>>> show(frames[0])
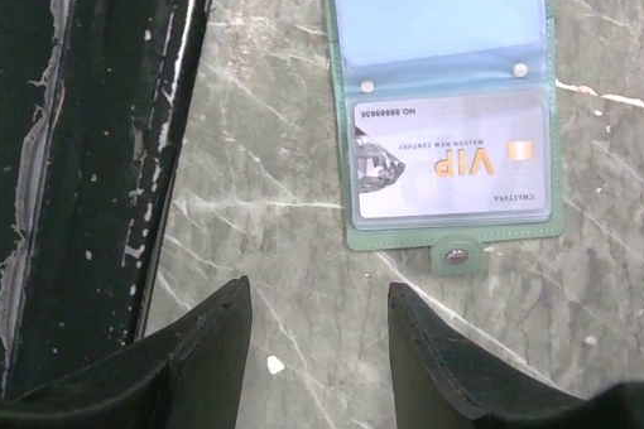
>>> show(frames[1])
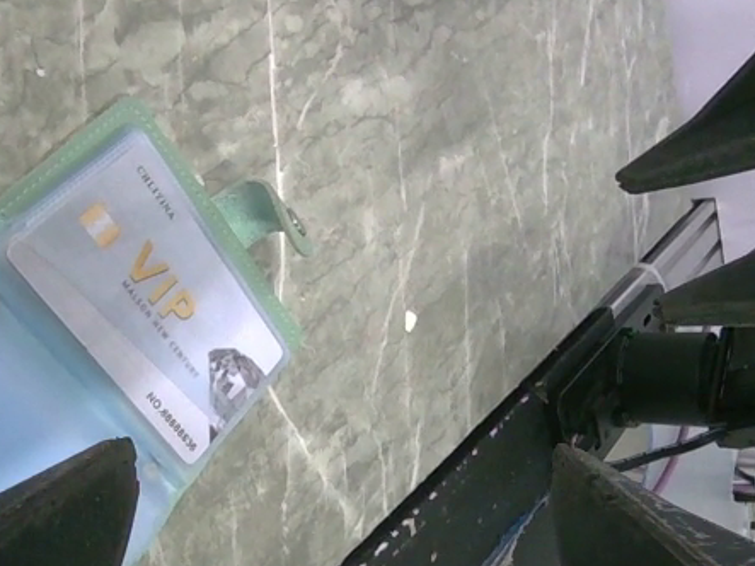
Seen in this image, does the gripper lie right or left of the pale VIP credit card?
Right
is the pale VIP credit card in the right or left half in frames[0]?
Right
